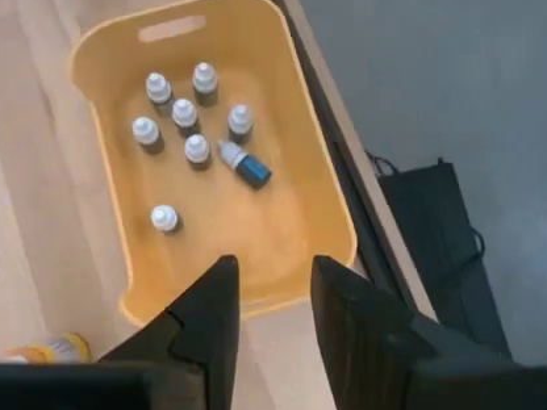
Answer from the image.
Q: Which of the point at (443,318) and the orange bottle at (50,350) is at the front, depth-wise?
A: the orange bottle at (50,350)
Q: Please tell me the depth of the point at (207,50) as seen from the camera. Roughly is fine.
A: 0.31 metres
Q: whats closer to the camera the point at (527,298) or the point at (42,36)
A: the point at (42,36)
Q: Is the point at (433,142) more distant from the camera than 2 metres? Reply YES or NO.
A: NO
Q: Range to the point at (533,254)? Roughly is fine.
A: 1.22 metres
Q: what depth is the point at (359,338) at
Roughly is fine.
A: 0.07 metres
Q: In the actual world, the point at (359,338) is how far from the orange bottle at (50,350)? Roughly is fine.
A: 0.24 metres
